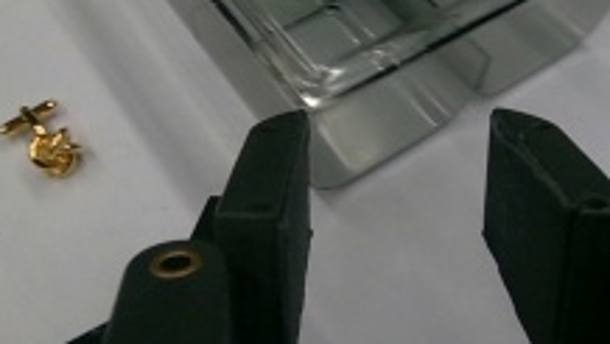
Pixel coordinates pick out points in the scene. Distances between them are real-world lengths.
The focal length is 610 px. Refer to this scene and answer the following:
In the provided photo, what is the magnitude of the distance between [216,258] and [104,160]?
0.12m

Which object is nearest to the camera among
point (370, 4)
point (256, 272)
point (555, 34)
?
point (256, 272)

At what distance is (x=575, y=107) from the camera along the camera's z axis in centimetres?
18.5

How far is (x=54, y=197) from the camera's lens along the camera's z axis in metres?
0.17

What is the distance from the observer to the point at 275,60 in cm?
13.5

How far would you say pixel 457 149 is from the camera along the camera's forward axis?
17.7cm

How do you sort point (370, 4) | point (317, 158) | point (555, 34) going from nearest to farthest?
point (317, 158)
point (555, 34)
point (370, 4)

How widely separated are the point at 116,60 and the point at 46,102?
0.03 meters

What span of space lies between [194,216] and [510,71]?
0.328 ft

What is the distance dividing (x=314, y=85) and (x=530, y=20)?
0.220ft

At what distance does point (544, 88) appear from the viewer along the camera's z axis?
0.19 meters

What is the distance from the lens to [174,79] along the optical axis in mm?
191

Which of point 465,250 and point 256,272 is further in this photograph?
point 465,250

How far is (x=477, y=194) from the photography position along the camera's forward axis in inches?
6.68

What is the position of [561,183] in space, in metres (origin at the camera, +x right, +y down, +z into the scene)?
(0.032, 0.001, 0.075)

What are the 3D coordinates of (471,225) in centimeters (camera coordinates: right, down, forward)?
(4.6, 1.4, 16.5)

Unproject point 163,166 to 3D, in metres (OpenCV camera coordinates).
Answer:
(-0.039, -0.002, 0.175)

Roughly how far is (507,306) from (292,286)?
0.09m

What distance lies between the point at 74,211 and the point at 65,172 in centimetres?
1.3

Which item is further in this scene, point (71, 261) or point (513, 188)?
point (71, 261)

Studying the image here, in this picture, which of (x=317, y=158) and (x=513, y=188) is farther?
(x=317, y=158)

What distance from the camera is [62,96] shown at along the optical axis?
188mm

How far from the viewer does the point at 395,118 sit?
15.4 centimetres
